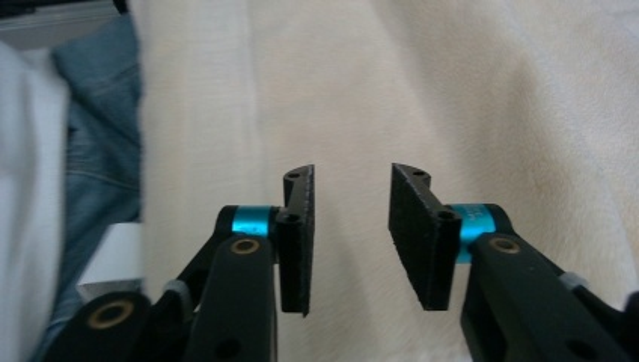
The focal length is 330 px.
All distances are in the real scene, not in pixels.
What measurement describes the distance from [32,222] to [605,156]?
35.2 cm

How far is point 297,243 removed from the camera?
0.07 metres

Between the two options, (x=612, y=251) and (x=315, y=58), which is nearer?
(x=612, y=251)

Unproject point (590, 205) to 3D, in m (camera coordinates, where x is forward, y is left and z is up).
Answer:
(0.159, -0.133, -0.012)

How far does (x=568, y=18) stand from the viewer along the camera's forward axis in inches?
9.40

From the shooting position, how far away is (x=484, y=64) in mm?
205

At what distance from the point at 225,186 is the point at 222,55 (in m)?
0.10

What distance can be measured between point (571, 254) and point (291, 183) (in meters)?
0.14

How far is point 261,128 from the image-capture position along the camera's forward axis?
7.30 inches

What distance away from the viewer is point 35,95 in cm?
24.8

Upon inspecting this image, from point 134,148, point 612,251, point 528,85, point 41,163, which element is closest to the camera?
point 612,251

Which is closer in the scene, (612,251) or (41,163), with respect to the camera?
(612,251)

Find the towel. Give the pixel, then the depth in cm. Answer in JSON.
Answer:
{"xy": [454, 91], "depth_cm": 20.2}

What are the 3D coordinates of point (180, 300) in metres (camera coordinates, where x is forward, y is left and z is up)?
(0.061, 0.026, -0.023)

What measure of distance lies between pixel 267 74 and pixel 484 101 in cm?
13.3

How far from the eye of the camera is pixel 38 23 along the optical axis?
1.09m

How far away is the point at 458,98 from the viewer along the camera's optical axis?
0.20 m

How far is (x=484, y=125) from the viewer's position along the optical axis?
0.19 meters
